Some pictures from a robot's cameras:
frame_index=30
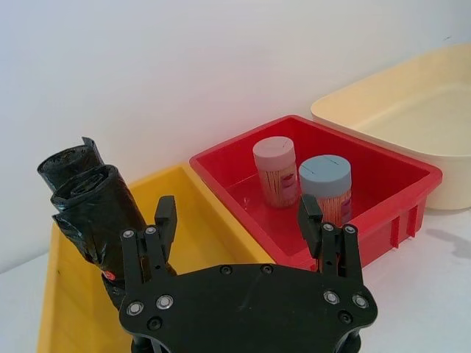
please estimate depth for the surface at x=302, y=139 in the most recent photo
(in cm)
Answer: 43.0 centimeters
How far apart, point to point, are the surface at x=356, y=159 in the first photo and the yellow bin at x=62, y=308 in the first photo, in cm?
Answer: 32.7 centimeters
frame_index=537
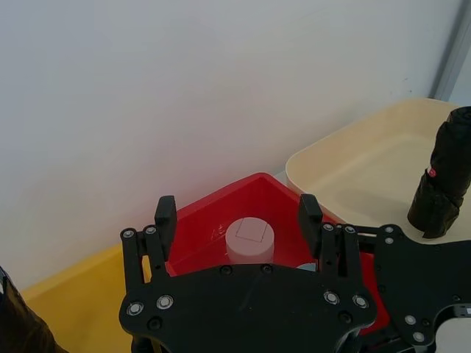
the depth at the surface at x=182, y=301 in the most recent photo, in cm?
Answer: 10.2 centimeters
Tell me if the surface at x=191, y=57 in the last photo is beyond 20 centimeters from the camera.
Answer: Yep
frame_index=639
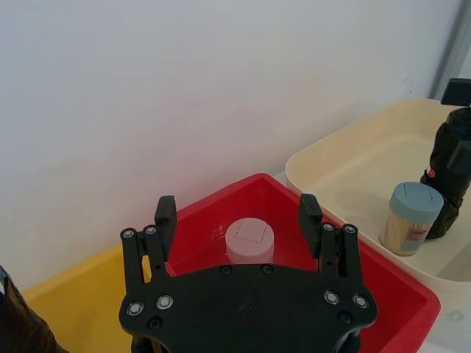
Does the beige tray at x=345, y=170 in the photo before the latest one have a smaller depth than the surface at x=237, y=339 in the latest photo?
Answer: Nope
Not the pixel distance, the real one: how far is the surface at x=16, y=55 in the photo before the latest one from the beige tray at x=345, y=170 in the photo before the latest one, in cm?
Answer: 44.7 centimeters
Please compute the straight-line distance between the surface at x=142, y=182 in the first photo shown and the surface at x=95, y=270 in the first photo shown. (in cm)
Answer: 11.9 centimeters
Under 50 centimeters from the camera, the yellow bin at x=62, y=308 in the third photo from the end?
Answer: Yep
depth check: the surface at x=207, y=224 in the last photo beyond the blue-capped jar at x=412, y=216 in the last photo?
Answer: Yep
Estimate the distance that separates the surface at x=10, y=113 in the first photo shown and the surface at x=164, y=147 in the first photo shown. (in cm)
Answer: 18.8 centimeters
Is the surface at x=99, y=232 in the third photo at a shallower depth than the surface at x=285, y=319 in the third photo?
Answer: Nope
